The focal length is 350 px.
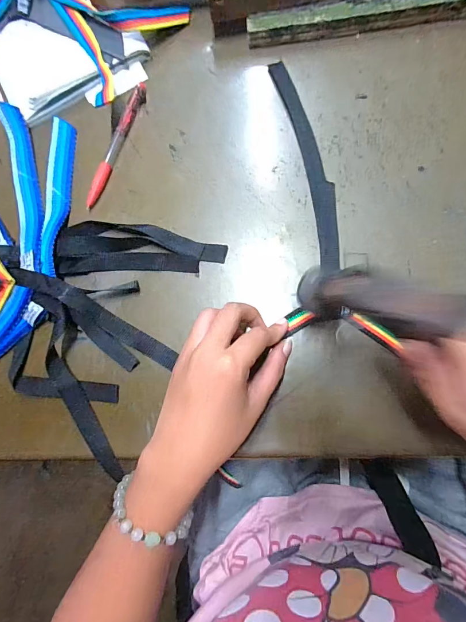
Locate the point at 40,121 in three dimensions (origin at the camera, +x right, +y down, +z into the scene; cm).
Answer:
(-19.4, -19.1, 35.4)

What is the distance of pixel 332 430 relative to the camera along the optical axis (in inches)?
11.09

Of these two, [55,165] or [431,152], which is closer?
[431,152]

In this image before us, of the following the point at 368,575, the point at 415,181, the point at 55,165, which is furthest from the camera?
the point at 55,165

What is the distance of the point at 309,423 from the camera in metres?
0.286

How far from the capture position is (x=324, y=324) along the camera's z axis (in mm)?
290

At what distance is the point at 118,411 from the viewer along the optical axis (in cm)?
30.9

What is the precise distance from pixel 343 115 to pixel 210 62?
146mm

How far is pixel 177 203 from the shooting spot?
33.2 centimetres

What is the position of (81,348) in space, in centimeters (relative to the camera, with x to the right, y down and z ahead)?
(-13.8, 3.4, 31.8)

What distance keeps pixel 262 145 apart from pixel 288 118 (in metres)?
0.033

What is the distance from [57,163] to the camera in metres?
0.349

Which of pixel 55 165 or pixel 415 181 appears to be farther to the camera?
pixel 55 165

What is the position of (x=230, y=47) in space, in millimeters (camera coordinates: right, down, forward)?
(-3, -263, 347)

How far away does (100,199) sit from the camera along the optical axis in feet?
1.100

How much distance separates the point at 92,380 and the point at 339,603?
0.252m

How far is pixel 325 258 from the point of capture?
0.301 m

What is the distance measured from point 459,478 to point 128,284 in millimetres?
402

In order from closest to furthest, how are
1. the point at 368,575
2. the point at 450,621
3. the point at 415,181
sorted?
the point at 450,621, the point at 368,575, the point at 415,181

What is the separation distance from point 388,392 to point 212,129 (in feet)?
0.955

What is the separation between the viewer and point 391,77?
31.8 cm

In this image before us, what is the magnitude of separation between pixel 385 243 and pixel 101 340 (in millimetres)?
265

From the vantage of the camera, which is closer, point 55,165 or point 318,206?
point 318,206
